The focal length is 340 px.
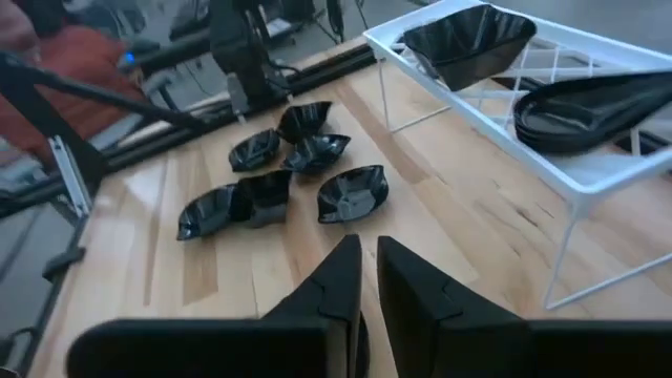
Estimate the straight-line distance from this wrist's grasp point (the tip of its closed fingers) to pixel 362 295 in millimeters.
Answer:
247

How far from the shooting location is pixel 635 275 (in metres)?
0.287

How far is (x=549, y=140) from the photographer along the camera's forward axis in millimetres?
207

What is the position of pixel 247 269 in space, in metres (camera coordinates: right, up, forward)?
(-0.104, -0.092, 0.401)

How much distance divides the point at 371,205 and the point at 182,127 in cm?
48.0

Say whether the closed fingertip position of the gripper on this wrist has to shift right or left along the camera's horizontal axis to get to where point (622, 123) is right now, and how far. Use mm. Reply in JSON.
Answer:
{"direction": "right", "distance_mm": 154}

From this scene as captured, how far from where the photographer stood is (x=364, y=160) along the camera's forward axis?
498 millimetres

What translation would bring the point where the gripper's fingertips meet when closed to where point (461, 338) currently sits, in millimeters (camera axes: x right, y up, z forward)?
(8, -4, -59)

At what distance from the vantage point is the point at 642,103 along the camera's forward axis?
7.77 inches

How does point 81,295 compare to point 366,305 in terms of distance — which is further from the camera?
point 81,295

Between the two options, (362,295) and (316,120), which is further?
(316,120)

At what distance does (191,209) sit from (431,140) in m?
0.352

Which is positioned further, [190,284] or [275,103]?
[275,103]

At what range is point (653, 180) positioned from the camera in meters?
0.349

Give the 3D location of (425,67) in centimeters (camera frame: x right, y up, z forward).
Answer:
(8.4, 11.5, 31.7)

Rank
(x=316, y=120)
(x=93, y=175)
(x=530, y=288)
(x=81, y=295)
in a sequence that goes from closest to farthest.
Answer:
(x=530, y=288) → (x=81, y=295) → (x=316, y=120) → (x=93, y=175)

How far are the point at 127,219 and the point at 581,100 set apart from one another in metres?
0.598

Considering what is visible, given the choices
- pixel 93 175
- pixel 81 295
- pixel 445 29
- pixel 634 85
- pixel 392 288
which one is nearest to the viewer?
pixel 392 288

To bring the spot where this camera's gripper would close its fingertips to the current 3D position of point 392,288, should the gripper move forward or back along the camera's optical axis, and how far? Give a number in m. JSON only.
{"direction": "back", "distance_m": 0.023}

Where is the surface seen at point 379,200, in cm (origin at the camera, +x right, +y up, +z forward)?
(5.2, -1.1, 40.7)

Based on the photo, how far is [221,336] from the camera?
0.035m

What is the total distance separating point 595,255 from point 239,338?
0.371 m

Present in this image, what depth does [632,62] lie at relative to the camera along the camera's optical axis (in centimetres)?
26.0

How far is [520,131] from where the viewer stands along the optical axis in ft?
0.718

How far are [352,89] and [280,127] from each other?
0.178 metres

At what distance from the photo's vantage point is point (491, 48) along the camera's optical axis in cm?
27.0

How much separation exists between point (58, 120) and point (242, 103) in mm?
328
